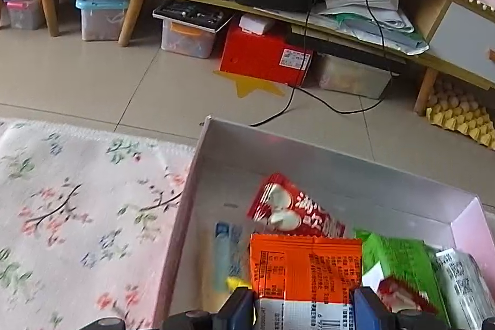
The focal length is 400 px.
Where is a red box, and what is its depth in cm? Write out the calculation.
Location: (264, 48)
Edges: (223, 47), (309, 66)
Apparent span = √((309 - 223)² + (66 - 47)²) = 88 px
True span ≈ 22.5 cm
Depth = focal length · true span / apparent span = 400 · 22.5 / 88 = 102.3 cm
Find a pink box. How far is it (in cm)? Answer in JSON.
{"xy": [485, 236], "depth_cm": 32.0}
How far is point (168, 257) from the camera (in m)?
0.202
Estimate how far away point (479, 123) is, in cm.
121.6
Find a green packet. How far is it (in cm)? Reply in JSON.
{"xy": [400, 263], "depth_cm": 25.8}
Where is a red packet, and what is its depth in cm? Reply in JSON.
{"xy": [293, 209], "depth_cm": 27.5}
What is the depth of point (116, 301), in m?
0.218
